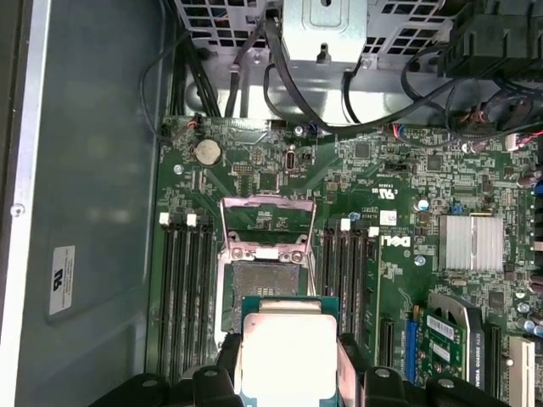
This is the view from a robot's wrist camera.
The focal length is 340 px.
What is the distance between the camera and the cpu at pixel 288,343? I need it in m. 0.150 m
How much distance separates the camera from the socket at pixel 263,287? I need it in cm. 26.2 cm
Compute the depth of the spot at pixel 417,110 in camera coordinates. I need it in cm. 28.1 cm
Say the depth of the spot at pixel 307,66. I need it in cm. 19.8 cm
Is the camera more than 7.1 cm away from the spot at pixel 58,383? yes
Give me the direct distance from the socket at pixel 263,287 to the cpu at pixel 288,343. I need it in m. 0.112 m
